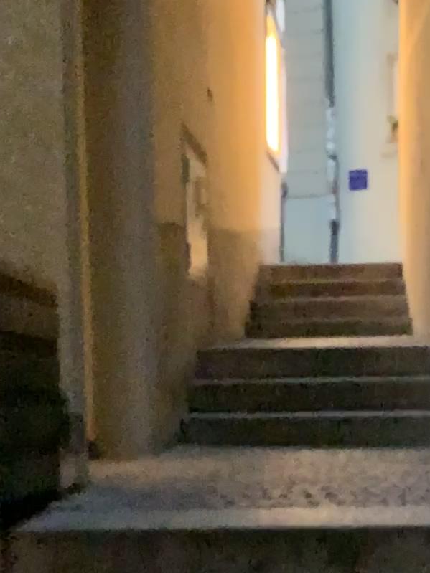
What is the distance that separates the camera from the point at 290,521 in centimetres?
283

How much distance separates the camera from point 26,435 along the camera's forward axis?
118 inches

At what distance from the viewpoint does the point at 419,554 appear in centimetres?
271

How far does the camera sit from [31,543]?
115 inches

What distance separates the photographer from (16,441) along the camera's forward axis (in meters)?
2.96

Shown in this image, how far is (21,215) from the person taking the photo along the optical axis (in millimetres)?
3122

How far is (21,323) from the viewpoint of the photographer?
3028mm
